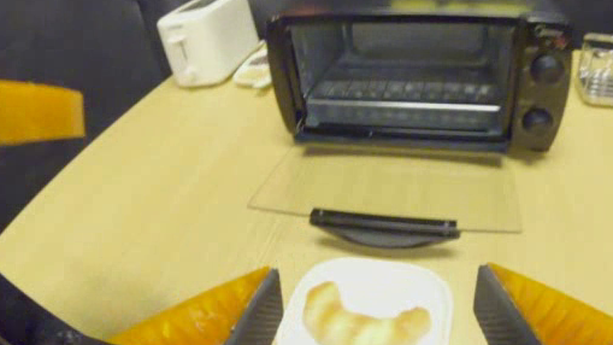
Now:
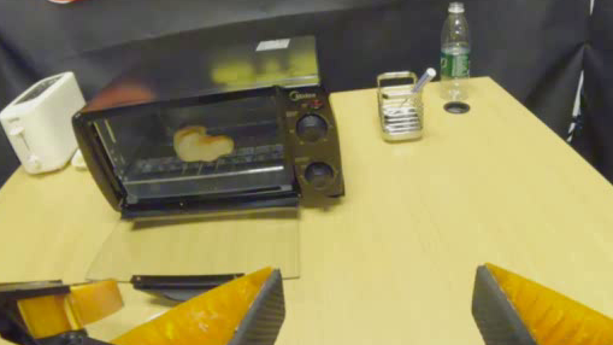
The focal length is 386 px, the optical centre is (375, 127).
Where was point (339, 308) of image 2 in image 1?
[542, 272]
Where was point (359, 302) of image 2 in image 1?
[563, 268]
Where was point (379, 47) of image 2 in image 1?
[573, 10]
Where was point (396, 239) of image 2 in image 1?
[603, 206]
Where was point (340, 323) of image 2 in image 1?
hidden
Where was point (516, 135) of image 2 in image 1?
out of view
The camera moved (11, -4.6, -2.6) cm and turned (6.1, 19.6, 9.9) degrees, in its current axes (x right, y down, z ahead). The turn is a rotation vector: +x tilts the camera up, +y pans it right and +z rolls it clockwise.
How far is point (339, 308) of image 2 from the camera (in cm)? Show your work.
Same point in image 1: (542, 272)
Lens distortion: too large to triangulate
Estimated depth ≈ 36.2 cm
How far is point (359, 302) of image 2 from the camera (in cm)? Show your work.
Same point in image 1: (563, 268)
Lens distortion: too large to triangulate
Estimated depth ≈ 36.9 cm
